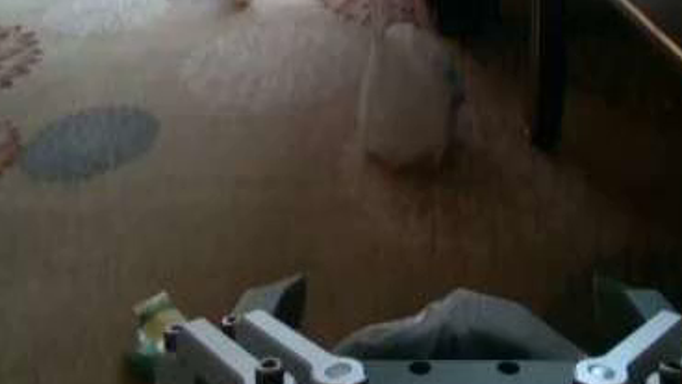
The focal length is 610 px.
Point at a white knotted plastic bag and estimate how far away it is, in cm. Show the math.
Position in the image: (410, 95)
Opposite edges: (362, 88), (459, 105)
Size in the image = sqrt((459 - 362)**2 + (105 - 88)**2) = 98 px
True size ~ 17.3 cm
Depth = focal length * true size / size in the image = 610 * 17.3 / 98 = 107.7 cm
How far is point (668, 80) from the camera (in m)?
1.37
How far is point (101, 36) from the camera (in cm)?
155.7
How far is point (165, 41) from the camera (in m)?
1.53
